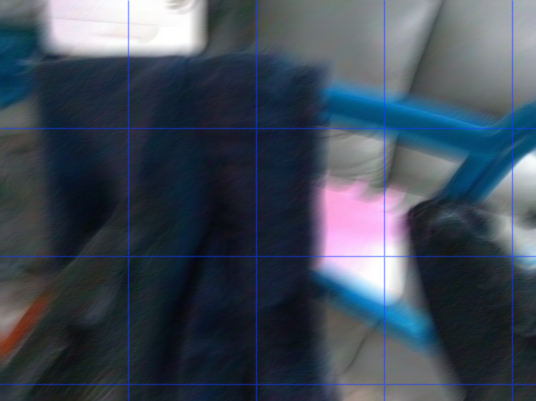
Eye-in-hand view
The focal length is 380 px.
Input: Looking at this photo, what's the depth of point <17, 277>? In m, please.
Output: 1.03
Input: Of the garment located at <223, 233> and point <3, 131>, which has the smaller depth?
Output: garment located at <223, 233>
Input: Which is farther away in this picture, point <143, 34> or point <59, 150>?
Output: point <143, 34>
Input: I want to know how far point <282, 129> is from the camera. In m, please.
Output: 0.10
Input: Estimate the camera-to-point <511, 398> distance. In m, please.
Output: 0.06
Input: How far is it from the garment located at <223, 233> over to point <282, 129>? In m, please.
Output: 0.04
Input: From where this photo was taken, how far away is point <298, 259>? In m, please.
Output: 0.11
